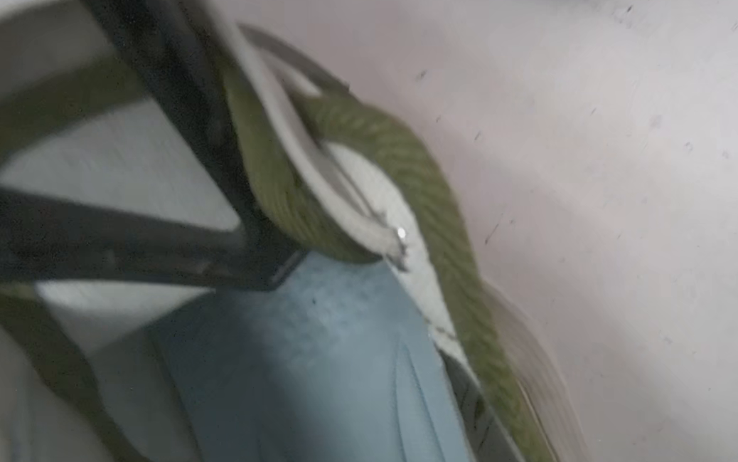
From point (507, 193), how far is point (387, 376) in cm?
9.8

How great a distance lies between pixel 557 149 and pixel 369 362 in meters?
0.121

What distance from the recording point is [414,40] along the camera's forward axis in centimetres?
20.4

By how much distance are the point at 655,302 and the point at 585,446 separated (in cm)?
5.5

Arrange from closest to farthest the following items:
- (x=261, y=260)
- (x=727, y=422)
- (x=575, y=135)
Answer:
(x=261, y=260) < (x=727, y=422) < (x=575, y=135)

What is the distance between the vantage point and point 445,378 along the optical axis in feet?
0.291

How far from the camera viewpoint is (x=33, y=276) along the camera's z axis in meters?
0.068

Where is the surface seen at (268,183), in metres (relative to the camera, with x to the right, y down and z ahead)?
(-0.017, -0.007, 0.081)

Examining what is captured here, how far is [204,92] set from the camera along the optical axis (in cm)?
7.4

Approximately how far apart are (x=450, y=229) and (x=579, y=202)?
4.92 inches

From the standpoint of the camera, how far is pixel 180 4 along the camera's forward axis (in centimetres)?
6.8

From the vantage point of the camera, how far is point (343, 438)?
0.344ft

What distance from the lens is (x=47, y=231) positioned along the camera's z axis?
6.9 centimetres

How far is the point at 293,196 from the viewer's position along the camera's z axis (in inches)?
3.18

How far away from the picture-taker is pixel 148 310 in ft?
0.300

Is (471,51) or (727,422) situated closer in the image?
(727,422)

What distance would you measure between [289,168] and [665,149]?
168mm

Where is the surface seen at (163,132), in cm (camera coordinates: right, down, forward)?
(-3.2, -1.4, 7.6)

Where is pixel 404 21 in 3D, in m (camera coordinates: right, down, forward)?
(0.015, -0.078, 0.208)

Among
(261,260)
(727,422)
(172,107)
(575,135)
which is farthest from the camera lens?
(575,135)

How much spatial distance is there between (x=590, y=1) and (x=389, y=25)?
0.084 meters

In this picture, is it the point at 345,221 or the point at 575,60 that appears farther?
the point at 575,60
